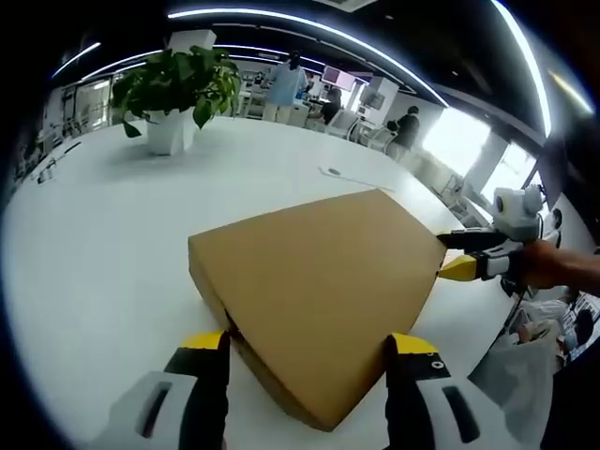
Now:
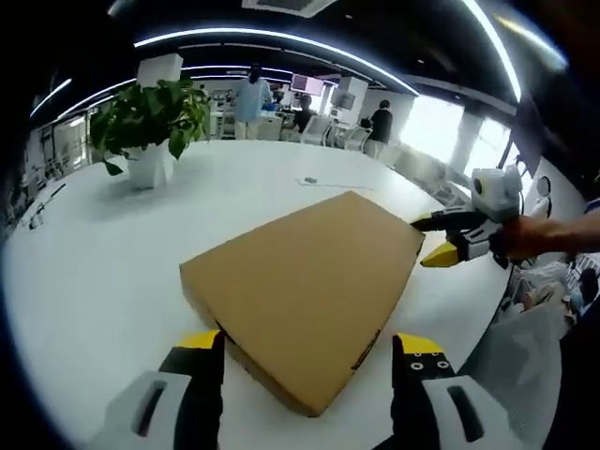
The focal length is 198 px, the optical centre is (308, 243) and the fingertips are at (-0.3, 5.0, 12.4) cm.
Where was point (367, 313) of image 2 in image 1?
[385, 320]
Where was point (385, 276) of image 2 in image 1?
[406, 282]
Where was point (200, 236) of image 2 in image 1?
[214, 212]
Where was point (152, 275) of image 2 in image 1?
[159, 246]
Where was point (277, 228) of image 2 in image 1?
[297, 214]
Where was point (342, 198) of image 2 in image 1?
[368, 194]
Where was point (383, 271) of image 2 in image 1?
[404, 278]
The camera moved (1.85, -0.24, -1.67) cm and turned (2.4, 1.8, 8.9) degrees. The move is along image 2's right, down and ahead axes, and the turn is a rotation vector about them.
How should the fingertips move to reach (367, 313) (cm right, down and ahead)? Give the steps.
Match in image 1: (385, 320)
Lens distortion: too large to triangulate
Depth ~ 14.0 cm
Right of the camera ~ 4.5 cm
Down from the camera ~ 5.4 cm
Offset = (right, down, depth) - fingertips = (4.5, 5.4, 14.0) - (-0.3, 5.0, 12.4) = (4.8, 0.4, 1.6) cm
If I closed now, would that point be between the fingertips? no
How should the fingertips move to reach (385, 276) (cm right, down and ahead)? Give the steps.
Match in image 1: (406, 282)
Lens distortion: too large to triangulate
Depth ~ 18.2 cm
Right of the camera ~ 7.5 cm
Down from the camera ~ 3.2 cm
Offset = (right, down, depth) - fingertips = (7.5, 3.2, 18.2) - (-0.3, 5.0, 12.4) = (7.8, -1.8, 5.8) cm
If I closed now, would that point be between the fingertips? no
